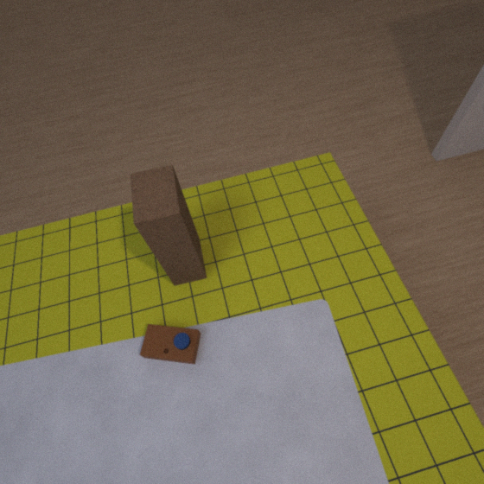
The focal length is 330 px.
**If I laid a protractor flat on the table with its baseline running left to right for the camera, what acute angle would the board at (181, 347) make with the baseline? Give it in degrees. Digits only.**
7

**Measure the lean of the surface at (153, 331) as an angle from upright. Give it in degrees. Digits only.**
90

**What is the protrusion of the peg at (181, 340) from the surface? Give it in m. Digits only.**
0.007

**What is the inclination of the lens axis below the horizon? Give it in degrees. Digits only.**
60

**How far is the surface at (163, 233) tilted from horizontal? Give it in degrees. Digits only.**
90

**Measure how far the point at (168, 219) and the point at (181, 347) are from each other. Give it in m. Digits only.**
0.167

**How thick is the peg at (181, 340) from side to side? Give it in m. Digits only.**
0.020

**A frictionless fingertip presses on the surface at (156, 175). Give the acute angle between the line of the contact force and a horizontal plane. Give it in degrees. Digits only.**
90

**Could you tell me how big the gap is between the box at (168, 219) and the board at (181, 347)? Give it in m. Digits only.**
0.062

